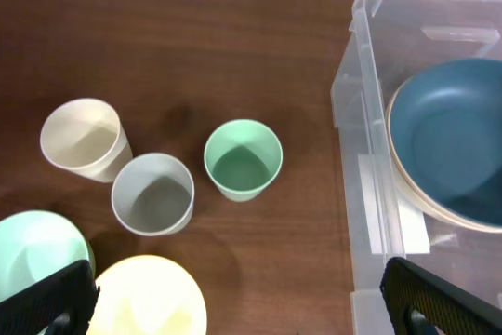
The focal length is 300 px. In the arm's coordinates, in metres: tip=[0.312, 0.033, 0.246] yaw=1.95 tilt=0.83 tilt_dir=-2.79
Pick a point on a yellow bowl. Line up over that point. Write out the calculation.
Yellow bowl: pixel (151, 301)
Where the gripper would land: (233, 282)
Gap right in the picture ≈ -0.087 m
Gap up in the picture ≈ -0.020 m
Picture right, in the arm's axes = (cos(yaw), sin(yaw)) = (cos(1.95), sin(1.95)) = (-0.370, 0.929)
Picture up, in the arm's axes = (-sin(yaw), cos(yaw)) = (-0.929, -0.370)
Move = gap right · picture right + gap up · picture up = -0.087 · (-0.370, 0.929) + (-0.020) · (-0.929, -0.370) = (0.051, -0.073) m
Target = tip + move = (0.312, 0.033) + (0.051, -0.073) = (0.363, -0.040) m
Distance to move = √(0.051² + (-0.073)²) = 0.089 m
Lined up already (within 0.02 m)? 0.089 ≥ 0.02, so no
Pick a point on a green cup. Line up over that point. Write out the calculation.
Green cup: pixel (243, 149)
Where the gripper would land: (233, 282)
Gap right in the picture ≈ 0.009 m
Gap up in the picture ≈ 0.150 m
Picture right, in the arm's axes = (cos(yaw), sin(yaw)) = (cos(1.95), sin(1.95)) = (-0.370, 0.929)
Picture up, in the arm's axes = (-sin(yaw), cos(yaw)) = (-0.929, -0.370)
Move = gap right · picture right + gap up · picture up = 0.009 · (-0.370, 0.929) + 0.150 · (-0.929, -0.370) = (-0.143, -0.047) m
Target = tip + move = (0.312, 0.033) + (-0.143, -0.047) = (0.169, -0.014) m
Distance to move = √((-0.143)² + (-0.047)²) = 0.151 m
Lined up already (within 0.02 m)? 0.151 ≥ 0.02, so no
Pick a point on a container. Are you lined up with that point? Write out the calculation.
Container: pixel (412, 33)
Where the gripper would land: (233, 282)
Gap right in the picture ≈ 0.201 m
Gap up in the picture ≈ 0.271 m
Picture right, in the arm's axes = (cos(yaw), sin(yaw)) = (cos(1.95), sin(1.95)) = (-0.370, 0.929)
Picture up, in the arm's axes = (-sin(yaw), cos(yaw)) = (-0.929, -0.370)
Move = gap right · picture right + gap up · picture up = 0.201 · (-0.370, 0.929) + 0.271 · (-0.929, -0.370) = (-0.326, 0.086) m
Target = tip + move = (0.312, 0.033) + (-0.326, 0.086) = (-0.014, 0.119) m
Distance to move = √((-0.326)² + 0.086²) = 0.337 m
Lined up (within 0.02 m)? 0.337 ≥ 0.02, so no
